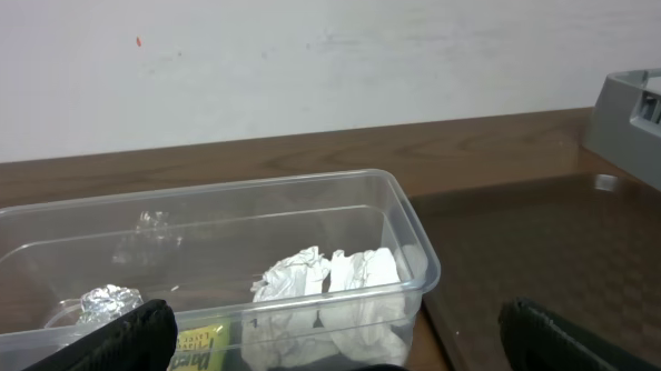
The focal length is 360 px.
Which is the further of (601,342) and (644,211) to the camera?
(644,211)

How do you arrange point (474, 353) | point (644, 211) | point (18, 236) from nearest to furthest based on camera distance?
point (474, 353)
point (18, 236)
point (644, 211)

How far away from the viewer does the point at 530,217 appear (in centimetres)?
39.0

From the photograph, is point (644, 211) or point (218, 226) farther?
point (644, 211)

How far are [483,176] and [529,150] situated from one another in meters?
0.112

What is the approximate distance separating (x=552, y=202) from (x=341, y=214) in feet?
0.865

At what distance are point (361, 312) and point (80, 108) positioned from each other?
57.9 cm

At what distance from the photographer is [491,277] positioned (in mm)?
320

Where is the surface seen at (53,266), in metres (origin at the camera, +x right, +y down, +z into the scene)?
(-0.234, 0.068, 0.305)

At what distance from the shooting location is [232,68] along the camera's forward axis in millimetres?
561

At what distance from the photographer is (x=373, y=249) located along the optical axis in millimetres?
314

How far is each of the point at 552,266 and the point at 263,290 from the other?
260mm

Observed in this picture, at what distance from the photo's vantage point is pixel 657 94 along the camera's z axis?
40.9cm

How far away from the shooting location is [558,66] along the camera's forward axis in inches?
23.96

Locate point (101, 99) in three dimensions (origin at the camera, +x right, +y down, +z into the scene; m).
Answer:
(-0.356, -0.134, 0.565)

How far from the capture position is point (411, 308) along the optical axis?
213mm

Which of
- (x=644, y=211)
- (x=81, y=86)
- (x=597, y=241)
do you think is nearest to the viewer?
(x=597, y=241)

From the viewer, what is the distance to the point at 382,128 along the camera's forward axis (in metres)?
0.627

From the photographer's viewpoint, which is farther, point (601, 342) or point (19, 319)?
point (19, 319)

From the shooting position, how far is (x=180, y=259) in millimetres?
323

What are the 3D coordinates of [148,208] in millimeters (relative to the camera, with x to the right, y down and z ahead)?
(-146, 18, 291)

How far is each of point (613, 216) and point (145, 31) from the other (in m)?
0.644

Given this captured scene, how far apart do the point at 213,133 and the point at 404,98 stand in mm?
328
